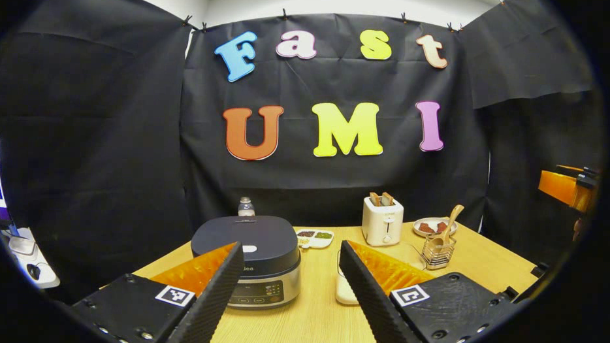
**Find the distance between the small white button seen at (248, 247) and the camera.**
roughly 337 mm

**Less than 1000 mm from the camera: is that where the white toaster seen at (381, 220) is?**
yes

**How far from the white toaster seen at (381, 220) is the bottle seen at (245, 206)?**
roughly 461 mm

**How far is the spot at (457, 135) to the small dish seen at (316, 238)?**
roughly 851 mm

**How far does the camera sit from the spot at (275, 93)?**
roughly 949 mm

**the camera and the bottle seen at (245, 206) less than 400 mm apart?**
no

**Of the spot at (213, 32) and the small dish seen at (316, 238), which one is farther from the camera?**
the spot at (213, 32)

